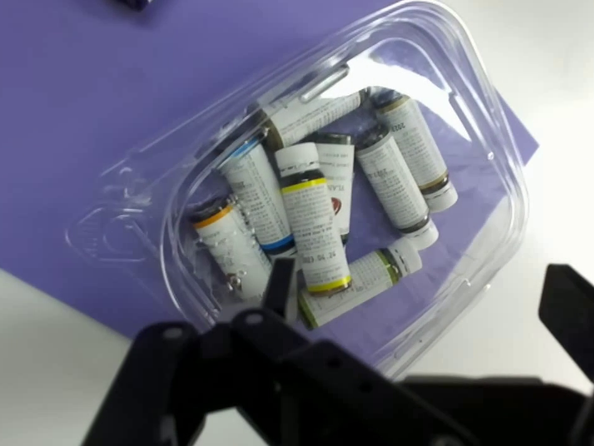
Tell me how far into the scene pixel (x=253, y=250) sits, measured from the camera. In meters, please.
0.240 meters from the camera.

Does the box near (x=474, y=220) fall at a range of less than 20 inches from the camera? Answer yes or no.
Yes.

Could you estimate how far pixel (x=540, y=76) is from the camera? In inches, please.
12.2 inches, roughly.

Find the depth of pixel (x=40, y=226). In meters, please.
It's 0.230 meters away.

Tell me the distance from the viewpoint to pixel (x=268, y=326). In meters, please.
Roughly 0.113 meters.

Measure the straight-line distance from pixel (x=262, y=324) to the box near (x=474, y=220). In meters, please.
~0.239 meters

